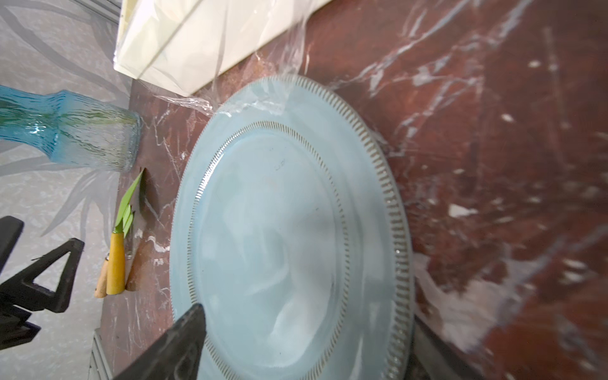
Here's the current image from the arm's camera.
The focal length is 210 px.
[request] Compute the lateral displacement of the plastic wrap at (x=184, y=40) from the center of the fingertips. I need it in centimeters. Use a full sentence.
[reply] To line the gripper up with the plastic wrap at (x=184, y=40), it needs to move 9.6 cm to the left.
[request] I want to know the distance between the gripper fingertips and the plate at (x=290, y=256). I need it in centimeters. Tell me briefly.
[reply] The plate lies roughly 3.8 cm from the fingertips.
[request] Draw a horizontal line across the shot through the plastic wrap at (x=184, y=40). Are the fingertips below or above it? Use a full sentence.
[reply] The fingertips appear below the plastic wrap at (x=184, y=40) in the shot.
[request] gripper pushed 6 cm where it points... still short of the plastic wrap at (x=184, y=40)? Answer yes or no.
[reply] Yes
